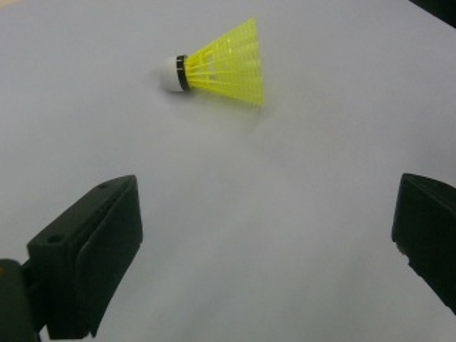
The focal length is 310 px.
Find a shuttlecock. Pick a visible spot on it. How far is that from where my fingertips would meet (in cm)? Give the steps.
Where the fingertips would meet: at (265, 188), depth ~ 11.2 cm
Shuttlecock: at (223, 66), depth ~ 22.2 cm
Forward = object depth - fingertip depth = 22.2 - 11.2 = 11.0 cm
Right of the fingertips ~ -2.0 cm
Down from the fingertips ~ -8.2 cm
Distance = sqrt(forward**2 + right**2 + down**2) = sqrt(11.0**2 + (-2.0)**2 + (-8.2)**2) = 13.9 cm
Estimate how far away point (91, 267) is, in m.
0.068
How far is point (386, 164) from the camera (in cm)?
24.9
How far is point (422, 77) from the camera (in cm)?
31.0
